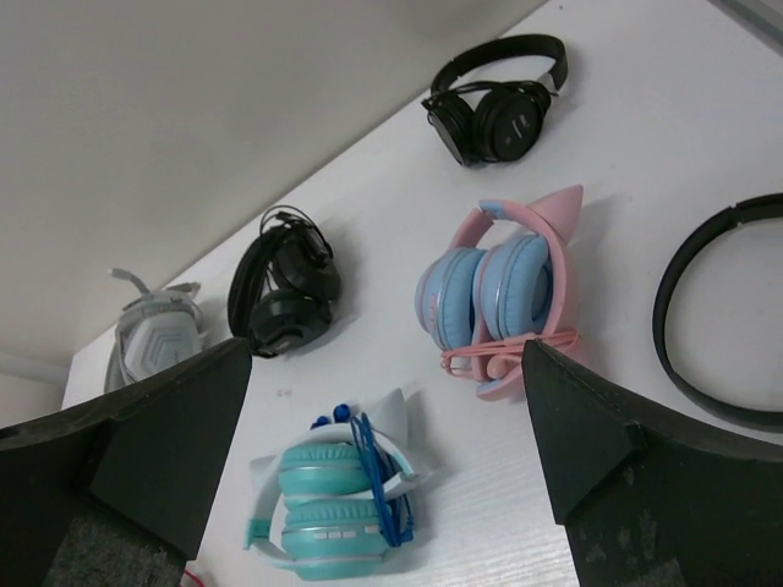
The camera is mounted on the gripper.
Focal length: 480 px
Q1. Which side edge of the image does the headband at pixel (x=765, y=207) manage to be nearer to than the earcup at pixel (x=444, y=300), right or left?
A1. right

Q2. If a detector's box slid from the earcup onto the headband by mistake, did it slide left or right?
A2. right

